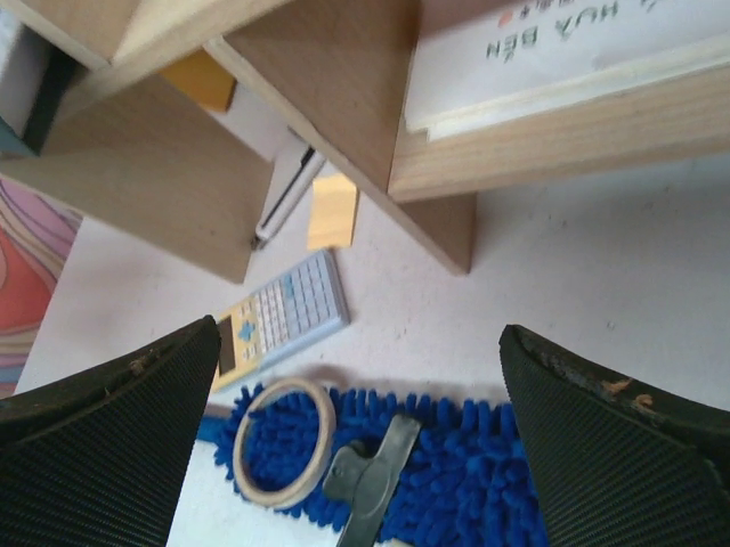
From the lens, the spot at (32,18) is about 7 in away.
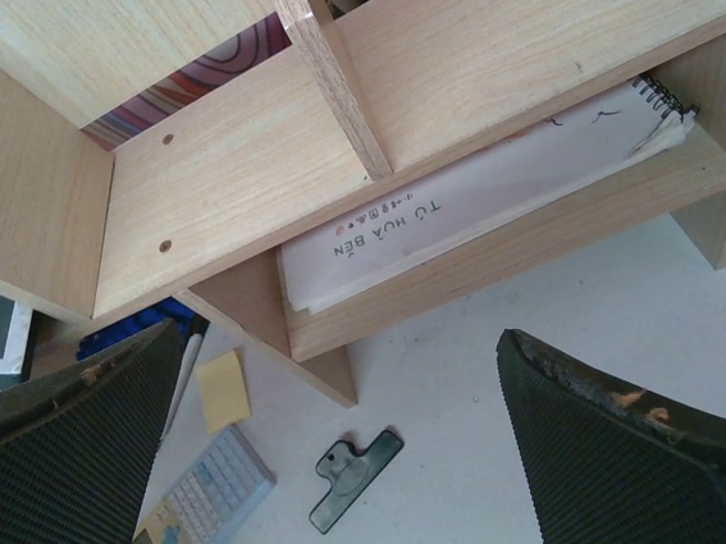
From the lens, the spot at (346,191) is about 10 in away.
